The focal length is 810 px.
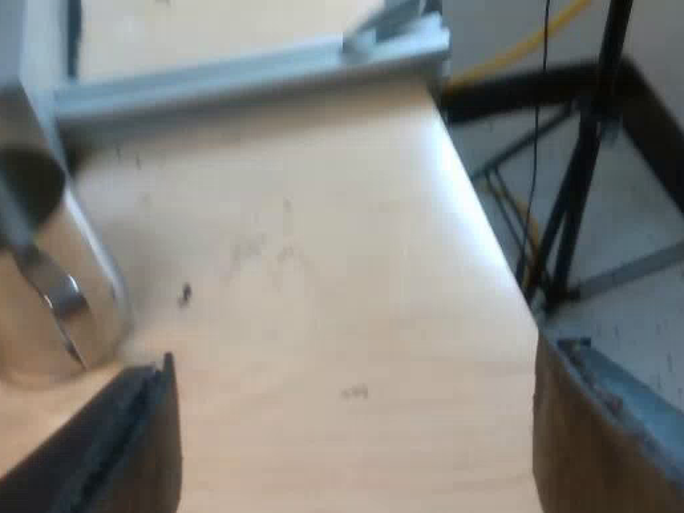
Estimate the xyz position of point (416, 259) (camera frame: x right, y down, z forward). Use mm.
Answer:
(38, 2, 416)

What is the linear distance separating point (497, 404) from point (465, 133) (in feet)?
4.234

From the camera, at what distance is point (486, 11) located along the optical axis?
1.373 metres

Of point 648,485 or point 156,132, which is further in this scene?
point 156,132

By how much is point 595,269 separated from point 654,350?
0.169 m

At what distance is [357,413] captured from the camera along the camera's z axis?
0.357 m

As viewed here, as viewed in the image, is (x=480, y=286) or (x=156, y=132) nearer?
(x=480, y=286)

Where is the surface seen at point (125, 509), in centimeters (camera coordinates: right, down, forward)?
(-2.4, 2.8, 9.1)

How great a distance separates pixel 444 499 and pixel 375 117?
249 mm

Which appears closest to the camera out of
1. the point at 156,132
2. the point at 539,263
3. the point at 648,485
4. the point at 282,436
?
the point at 648,485

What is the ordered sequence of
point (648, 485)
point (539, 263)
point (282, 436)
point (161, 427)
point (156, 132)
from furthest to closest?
point (539, 263) > point (156, 132) > point (282, 436) > point (161, 427) > point (648, 485)

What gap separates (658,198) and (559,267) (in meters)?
0.352

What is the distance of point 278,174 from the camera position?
1.536 feet

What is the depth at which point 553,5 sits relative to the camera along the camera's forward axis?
1.385 metres

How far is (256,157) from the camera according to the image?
18.92 inches

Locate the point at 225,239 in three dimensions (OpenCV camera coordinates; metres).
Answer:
(-0.063, -0.009, 0.436)

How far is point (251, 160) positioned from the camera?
1.571ft

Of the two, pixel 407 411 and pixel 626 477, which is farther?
pixel 407 411

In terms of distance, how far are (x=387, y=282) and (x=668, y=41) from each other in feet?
3.959

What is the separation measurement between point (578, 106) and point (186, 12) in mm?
572

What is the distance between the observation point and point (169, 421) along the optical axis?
112mm

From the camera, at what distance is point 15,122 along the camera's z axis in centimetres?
42.8

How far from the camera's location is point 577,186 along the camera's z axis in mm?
1030
